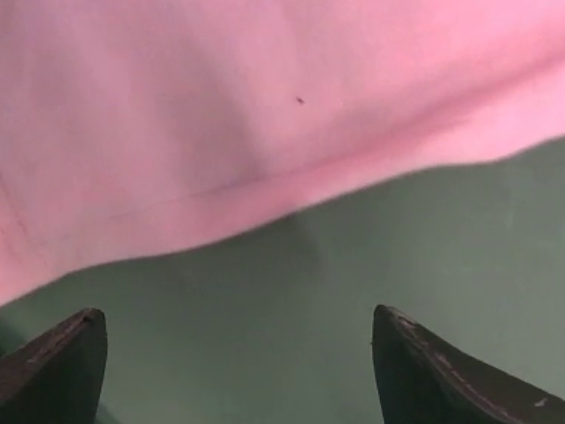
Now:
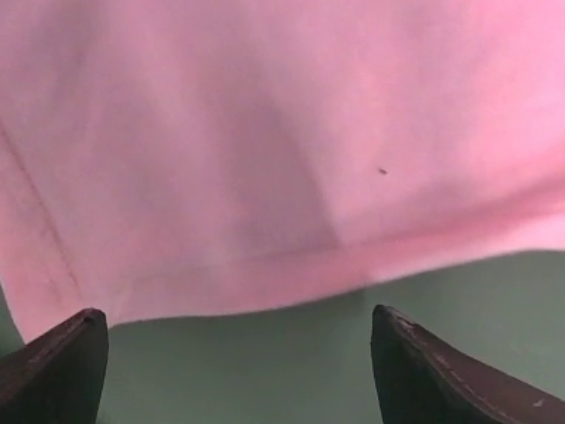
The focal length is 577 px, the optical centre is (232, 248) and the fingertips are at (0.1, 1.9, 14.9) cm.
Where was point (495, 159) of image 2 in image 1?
[400, 81]
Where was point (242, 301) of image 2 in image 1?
[185, 238]
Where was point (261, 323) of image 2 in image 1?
[205, 259]
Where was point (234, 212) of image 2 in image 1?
[169, 151]
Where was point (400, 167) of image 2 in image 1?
[316, 95]
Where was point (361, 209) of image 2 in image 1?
[284, 139]
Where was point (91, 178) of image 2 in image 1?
[32, 124]
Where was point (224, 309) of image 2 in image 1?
[169, 248]
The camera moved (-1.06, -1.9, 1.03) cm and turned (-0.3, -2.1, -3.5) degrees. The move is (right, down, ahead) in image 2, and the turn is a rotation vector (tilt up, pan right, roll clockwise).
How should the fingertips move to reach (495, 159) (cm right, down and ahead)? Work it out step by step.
Same point in image 1: (400, 81)
Lens distortion: small
Without the rotation = (400, 81) rotated by (0.3, 2.1, 3.5) degrees = (434, 87)
Shift in y = 87 - 159 = -72 px
Pixels from centre = 87 - 248 = -161 px
Depth = (focal length * move down - pixels from centre * move ahead) / shift = (577 * (-1.9) - (-161) * 1.03) / (-72) = (-1096.3 - (-165.83)) / (-72) = -930.47 / (-72) = 12.9 cm
Right of the camera = (x - centre x) * depth / focal length = (495 - 232) * 12.9 / 577 = 5.9 cm
Down from the camera = (y - centre y) * depth / focal length = (159 - 248) * 12.9 / 577 = -2.0 cm
Offset = (right, down, depth) - fingertips = (5.9, -2.0, 12.9) - (0.1, 1.9, 14.9) = (5.8, -3.9, -2.0) cm
Would closing now pinch that exact spot? no
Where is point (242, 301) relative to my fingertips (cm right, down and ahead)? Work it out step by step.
Same point in image 1: (185, 238)
Lens distortion: small
Without the rotation = (185, 238) rotated by (0.3, 2.1, 3.5) degrees = (207, 233)
Shift in y = 233 - 301 = -68 px
Pixels from centre = 233 - 248 = -15 px
Depth = (focal length * move down - pixels from centre * move ahead) / shift = (577 * (-1.9) - (-15) * 1.03) / (-68) = (-1096.3 - (-15.45)) / (-68) = -1080.85 / (-68) = 15.9 cm
Right of the camera = (x - centre x) * depth / focal length = (242 - 232) * 15.9 / 577 = 0.3 cm
Down from the camera = (y - centre y) * depth / focal length = (301 - 248) * 15.9 / 577 = 1.5 cm
Offset = (right, down, depth) - fingertips = (0.3, 1.5, 15.9) - (0.1, 1.9, 14.9) = (0.2, -0.4, 1.0) cm
Would closing now pinch that exact spot? maybe
